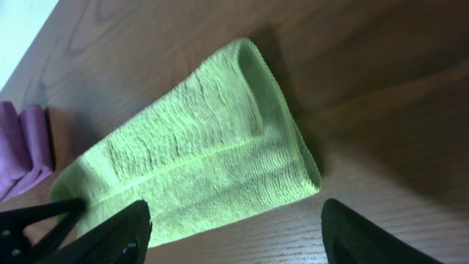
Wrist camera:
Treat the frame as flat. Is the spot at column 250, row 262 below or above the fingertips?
below
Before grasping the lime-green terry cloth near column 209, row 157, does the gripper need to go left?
yes
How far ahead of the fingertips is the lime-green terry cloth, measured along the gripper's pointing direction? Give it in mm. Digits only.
76
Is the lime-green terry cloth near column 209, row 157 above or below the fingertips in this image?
above
